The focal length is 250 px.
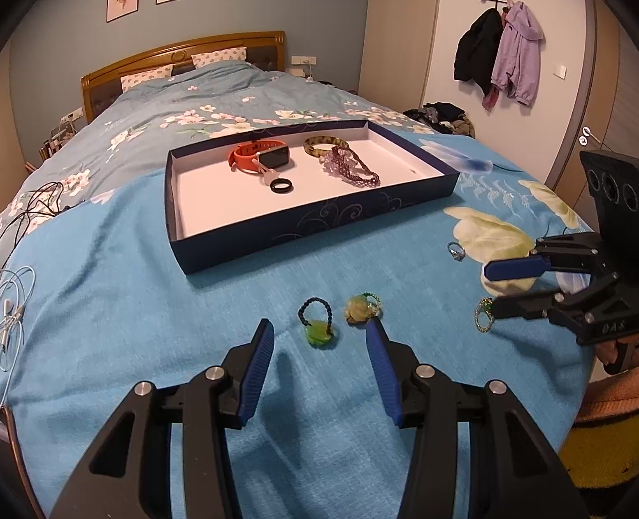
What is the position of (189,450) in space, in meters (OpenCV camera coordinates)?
(-0.032, 0.047, 0.042)

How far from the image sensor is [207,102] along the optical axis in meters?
0.783

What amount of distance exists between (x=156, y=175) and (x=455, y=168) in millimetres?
427

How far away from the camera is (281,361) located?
0.425 feet

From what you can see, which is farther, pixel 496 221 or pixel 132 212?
pixel 496 221

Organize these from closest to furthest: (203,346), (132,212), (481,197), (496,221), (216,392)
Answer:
1. (216,392)
2. (203,346)
3. (132,212)
4. (496,221)
5. (481,197)

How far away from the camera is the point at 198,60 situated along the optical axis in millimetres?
1317

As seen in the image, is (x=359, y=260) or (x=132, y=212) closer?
(x=359, y=260)

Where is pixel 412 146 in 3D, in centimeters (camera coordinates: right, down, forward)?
(12.5, -15.2, 30.0)

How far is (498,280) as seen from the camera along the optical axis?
0.553 feet

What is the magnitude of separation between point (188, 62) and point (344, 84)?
62.11 inches

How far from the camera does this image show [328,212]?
19.4 cm

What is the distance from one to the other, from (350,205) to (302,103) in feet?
2.996

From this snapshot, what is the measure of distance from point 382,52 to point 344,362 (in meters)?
2.632

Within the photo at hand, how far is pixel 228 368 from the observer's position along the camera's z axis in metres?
0.080

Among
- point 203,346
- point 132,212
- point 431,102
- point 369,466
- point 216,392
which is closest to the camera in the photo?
point 216,392

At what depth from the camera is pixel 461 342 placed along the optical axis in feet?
0.467

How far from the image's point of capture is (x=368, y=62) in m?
1.953

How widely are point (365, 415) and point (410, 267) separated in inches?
4.52

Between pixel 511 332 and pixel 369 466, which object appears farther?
pixel 511 332

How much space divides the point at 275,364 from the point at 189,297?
0.244ft

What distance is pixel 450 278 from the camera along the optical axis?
0.592 feet

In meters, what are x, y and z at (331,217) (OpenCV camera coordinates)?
(0.010, -0.033, 0.198)
